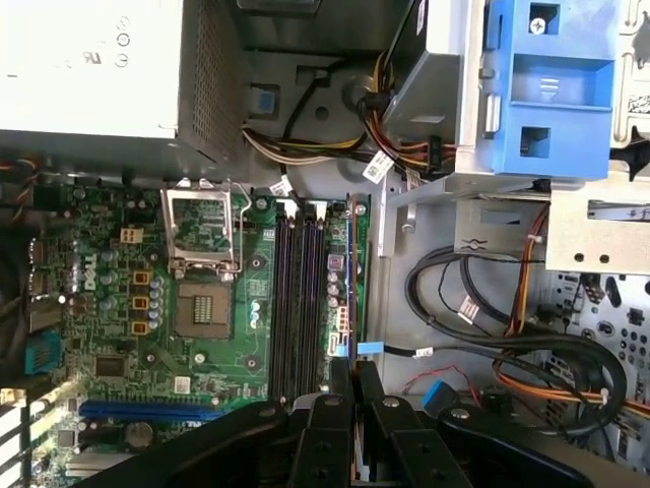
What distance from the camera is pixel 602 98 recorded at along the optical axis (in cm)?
14.5

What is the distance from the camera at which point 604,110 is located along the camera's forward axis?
14.2 cm

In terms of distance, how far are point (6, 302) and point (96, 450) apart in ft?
0.452

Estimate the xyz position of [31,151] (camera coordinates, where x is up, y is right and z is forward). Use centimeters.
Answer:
(4.8, -14.7, 19.9)

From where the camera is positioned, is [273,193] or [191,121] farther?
[273,193]

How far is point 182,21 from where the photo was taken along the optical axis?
149mm

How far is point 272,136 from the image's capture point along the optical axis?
0.986ft

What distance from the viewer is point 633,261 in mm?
155

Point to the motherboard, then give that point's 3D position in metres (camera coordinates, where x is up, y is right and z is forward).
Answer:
[254, 337], at (-0.066, -0.053, 0.300)

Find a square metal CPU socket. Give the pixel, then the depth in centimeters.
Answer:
(203, 305), 29.6 centimeters

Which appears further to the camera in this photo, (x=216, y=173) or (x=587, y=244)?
(x=216, y=173)

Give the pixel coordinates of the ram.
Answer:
[349, 275]

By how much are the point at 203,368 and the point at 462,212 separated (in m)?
0.216

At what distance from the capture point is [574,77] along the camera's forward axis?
0.148 m

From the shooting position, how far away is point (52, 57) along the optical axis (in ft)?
0.483

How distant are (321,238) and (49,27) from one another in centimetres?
19.0

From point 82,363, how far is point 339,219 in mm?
220

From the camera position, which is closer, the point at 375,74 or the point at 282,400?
the point at 375,74

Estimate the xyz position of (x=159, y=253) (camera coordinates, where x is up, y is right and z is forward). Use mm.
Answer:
(-4, -122, 294)

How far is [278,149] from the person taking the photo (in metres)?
0.287
